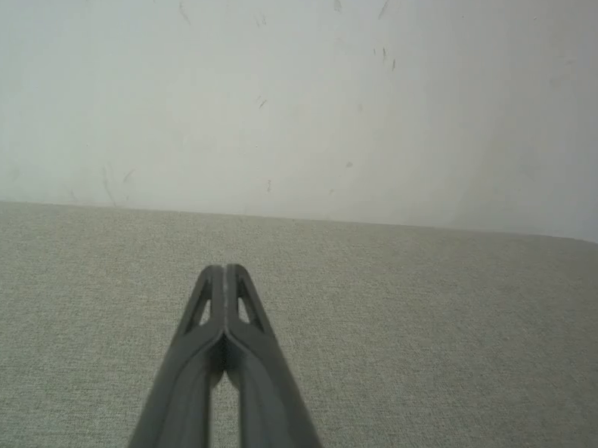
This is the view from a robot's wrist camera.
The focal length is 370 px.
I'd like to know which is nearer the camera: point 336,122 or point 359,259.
point 359,259

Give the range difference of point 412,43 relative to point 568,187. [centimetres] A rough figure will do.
-18 cm

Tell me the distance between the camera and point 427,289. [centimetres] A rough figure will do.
38 cm

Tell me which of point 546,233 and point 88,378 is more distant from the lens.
point 546,233

